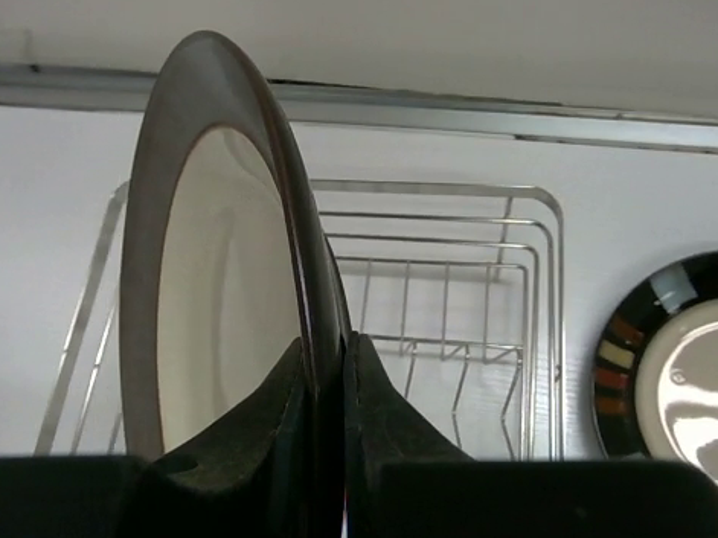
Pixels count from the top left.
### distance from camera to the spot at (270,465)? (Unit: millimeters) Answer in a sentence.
In this image, the depth of the spot at (270,465) is roughly 73mm.

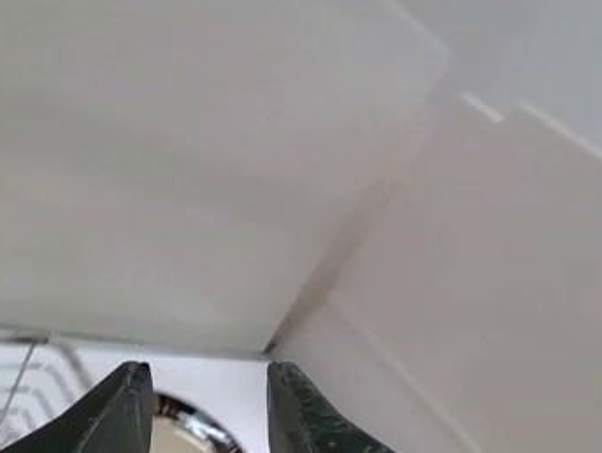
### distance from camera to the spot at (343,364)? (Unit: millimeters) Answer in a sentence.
In this image, the depth of the spot at (343,364) is roughly 1105mm.

